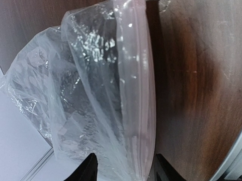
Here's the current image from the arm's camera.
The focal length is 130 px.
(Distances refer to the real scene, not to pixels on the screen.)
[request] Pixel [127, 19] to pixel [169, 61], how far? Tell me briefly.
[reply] I get 3.7 centimetres.
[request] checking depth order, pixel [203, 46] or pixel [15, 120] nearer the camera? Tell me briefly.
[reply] Pixel [203, 46] is closer to the camera.
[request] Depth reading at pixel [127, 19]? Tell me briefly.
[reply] Close to 6.1 centimetres.
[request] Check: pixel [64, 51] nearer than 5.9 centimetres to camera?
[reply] no
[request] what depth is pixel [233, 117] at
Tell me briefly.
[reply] The camera is 7.1 centimetres from pixel [233, 117].
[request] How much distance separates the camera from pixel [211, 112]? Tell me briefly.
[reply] I'd say 7.9 centimetres.
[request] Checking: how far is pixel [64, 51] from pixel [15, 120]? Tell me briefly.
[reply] Roughly 62.0 centimetres.
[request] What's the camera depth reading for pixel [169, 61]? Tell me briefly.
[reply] It's about 7.6 centimetres away.
